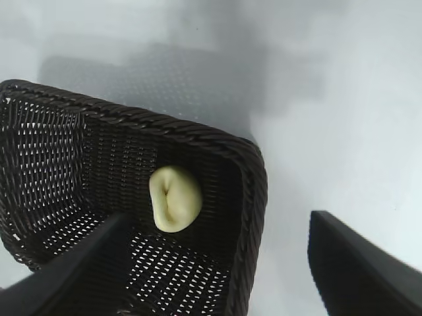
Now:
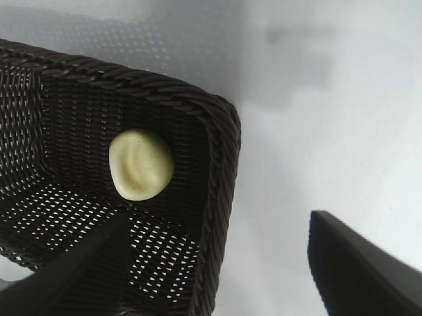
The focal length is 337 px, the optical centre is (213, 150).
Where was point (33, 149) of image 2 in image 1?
[73, 181]
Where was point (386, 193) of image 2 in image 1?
[399, 229]
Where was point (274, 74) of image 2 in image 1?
[295, 120]
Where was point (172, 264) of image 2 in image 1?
[200, 292]
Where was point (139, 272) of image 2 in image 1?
[170, 299]
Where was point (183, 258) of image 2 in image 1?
[210, 287]
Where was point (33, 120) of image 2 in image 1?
[75, 156]
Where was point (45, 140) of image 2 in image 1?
[83, 173]
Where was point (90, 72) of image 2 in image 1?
[141, 120]
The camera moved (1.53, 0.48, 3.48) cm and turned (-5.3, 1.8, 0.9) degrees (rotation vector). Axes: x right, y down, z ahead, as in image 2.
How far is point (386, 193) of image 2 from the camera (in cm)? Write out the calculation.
In image 1: (399, 229)
Lens distortion: small
Without the rotation = (399, 229) rotated by (5.3, -1.8, -0.9) degrees = (383, 193)
Disparity in x = 383 - 386 = -3 px, too small to triangulate
Depth ≈ 26.3 cm
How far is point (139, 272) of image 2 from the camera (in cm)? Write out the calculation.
In image 1: (170, 299)
Lens distortion: small
Without the rotation = (170, 299) rotated by (5.3, -1.8, -0.9) degrees = (163, 264)
Disparity in x = 163 - 139 = 24 px
Pixels from centre = 163 - 213 = -50 px
Depth = (focal length * move right - pixels from centre * move ahead) / disparity = (337 * 1.53 - (-50) * 3.48) / 24 = (515.61 - (-174)) / 24 = 689.61 / 24 = 28.7 cm
